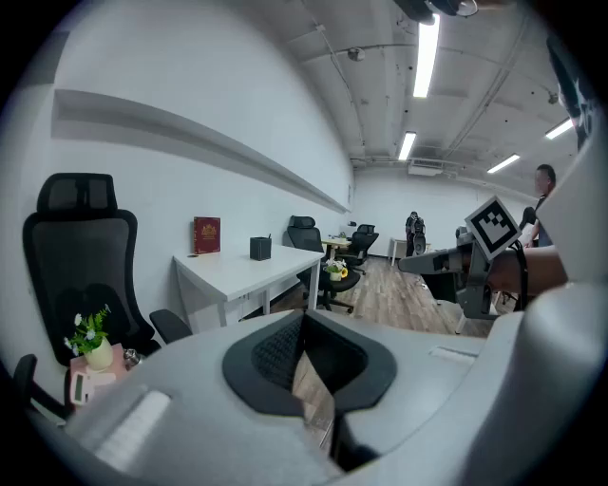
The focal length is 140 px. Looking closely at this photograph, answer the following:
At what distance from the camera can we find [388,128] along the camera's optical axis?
250.7 cm

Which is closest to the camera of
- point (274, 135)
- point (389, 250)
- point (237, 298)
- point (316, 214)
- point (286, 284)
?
point (237, 298)

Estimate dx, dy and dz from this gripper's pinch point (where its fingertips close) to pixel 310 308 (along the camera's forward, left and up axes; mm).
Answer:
(1001, -41, -500)

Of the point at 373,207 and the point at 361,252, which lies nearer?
the point at 361,252

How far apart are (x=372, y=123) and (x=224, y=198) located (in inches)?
136.16

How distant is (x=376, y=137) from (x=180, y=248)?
4335mm

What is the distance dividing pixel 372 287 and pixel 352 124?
10.870ft

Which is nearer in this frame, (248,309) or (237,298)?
(237,298)

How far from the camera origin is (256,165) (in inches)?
44.86

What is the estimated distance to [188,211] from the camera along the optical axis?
710 mm

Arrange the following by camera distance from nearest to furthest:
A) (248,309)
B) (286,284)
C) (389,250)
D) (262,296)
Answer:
(248,309)
(262,296)
(286,284)
(389,250)

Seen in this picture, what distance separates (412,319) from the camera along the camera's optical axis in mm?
1325

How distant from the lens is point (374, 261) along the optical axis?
4016 mm

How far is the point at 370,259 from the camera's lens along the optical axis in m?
4.258

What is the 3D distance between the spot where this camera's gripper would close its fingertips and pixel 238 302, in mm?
440

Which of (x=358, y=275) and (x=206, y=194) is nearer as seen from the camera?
(x=206, y=194)

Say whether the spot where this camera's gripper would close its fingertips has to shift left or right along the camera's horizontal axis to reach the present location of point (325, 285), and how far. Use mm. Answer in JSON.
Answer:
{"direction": "right", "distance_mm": 180}

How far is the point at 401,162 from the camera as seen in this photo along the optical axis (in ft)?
13.023

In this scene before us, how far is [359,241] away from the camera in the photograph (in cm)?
233.8

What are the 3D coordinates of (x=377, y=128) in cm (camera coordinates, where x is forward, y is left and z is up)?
(259.5, -169.5, 260.0)

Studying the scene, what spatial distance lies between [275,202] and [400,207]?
4.577 meters

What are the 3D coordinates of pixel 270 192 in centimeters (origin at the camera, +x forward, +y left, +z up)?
(134.7, 33.3, 47.9)

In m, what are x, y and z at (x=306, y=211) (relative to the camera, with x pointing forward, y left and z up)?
(2.093, -0.032, 0.440)

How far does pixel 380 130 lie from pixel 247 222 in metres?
3.654

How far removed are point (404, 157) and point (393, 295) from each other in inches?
129.44

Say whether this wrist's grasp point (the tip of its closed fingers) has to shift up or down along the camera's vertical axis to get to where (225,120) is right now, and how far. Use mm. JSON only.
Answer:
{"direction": "up", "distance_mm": 777}

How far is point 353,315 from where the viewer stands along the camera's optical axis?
147.0 centimetres
